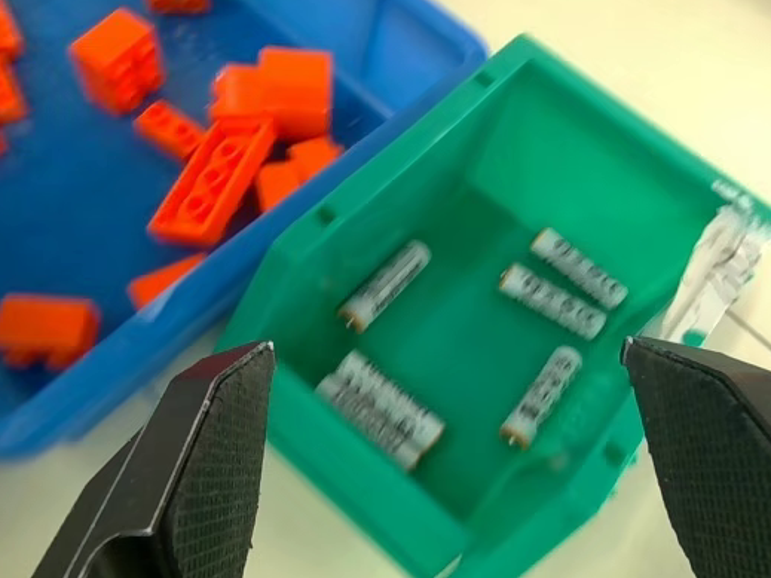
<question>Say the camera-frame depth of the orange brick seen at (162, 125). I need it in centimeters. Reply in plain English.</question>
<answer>The estimated depth of the orange brick seen at (162, 125) from the camera is 26.7 centimeters.</answer>
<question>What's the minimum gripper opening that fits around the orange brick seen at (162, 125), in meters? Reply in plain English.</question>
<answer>The orange brick seen at (162, 125) measures 0.019 meters across.</answer>
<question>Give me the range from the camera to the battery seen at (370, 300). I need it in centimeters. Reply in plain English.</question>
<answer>In camera coordinates, the battery seen at (370, 300) has a depth of 25.2 centimeters.</answer>
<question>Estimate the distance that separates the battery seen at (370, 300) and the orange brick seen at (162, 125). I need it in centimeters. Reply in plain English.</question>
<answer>Between the battery seen at (370, 300) and the orange brick seen at (162, 125), the distance is 12.6 centimeters.</answer>
